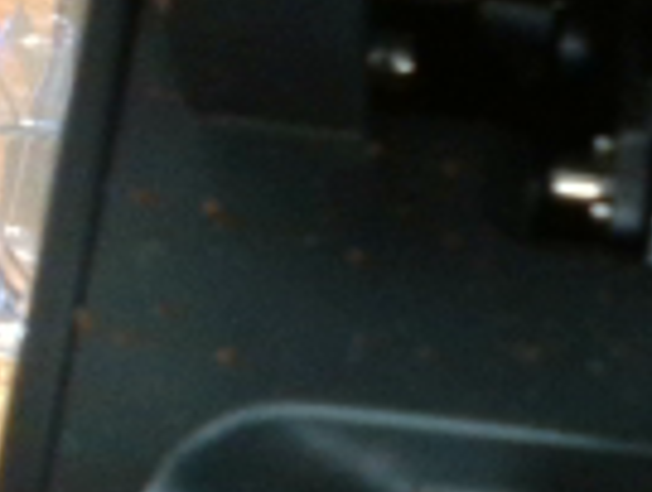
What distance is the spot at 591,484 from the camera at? 3.4 inches.
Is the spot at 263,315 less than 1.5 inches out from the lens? No.
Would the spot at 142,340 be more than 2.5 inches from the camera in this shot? Yes.
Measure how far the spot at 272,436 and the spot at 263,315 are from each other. 0.3 inches.
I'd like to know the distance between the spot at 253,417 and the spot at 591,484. 0.8 inches.
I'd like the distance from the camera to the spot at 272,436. 3.4 inches.
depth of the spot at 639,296 3.4 inches.
